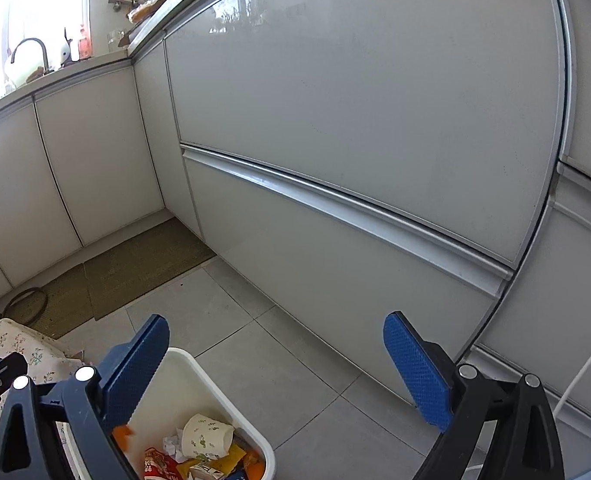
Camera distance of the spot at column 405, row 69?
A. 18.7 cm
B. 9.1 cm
A
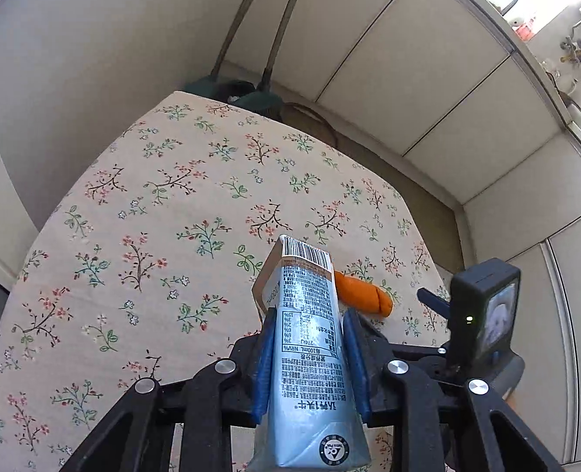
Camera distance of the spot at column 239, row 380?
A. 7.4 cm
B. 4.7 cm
A
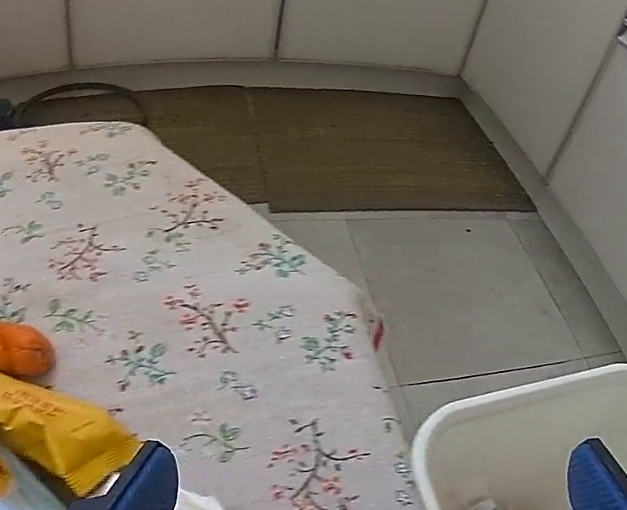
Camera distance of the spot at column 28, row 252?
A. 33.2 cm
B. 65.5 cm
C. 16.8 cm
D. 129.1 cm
A
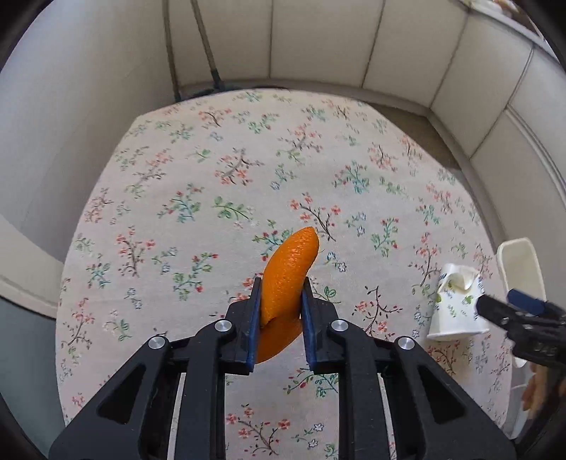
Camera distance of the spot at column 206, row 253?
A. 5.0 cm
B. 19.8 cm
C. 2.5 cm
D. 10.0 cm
B
